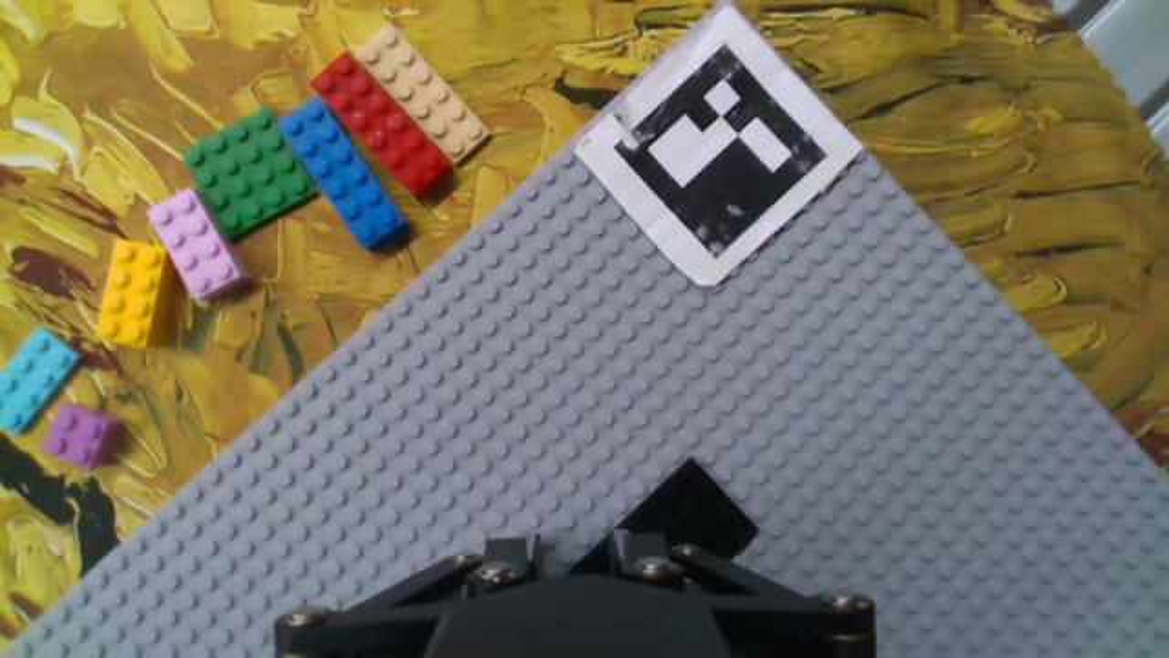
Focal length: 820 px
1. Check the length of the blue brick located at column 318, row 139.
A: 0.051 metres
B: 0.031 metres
A
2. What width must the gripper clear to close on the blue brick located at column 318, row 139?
0.015 metres.
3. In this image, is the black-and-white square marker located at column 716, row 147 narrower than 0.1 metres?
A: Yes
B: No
A
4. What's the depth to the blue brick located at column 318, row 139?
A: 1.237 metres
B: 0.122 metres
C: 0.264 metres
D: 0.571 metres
C
